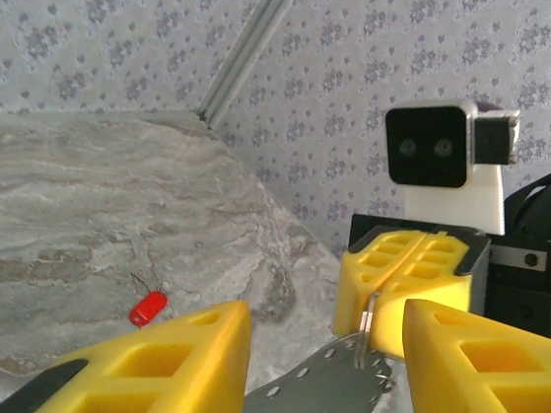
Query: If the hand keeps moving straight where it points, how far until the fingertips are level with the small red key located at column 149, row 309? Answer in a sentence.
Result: The small red key located at column 149, row 309 lies ahead of the gripper tips, along the gripper axis, by 9.4 inches.
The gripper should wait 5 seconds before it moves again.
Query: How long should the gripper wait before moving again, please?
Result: 5 seconds
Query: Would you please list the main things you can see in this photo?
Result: I can see yellow gripper fingers, another robot gripper with a camera device, a grey studded item with a metal ring, a small red tag, a veined surface and floral wallpaper.
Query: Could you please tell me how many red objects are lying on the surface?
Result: There is one red object lying on the surface.
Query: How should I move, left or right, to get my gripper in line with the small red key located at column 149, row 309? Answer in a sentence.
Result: Measured against the claw, the small red key located at column 149, row 309 lies left.
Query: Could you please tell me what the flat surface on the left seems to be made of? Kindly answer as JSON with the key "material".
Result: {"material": "marble or a similar veined stone"}
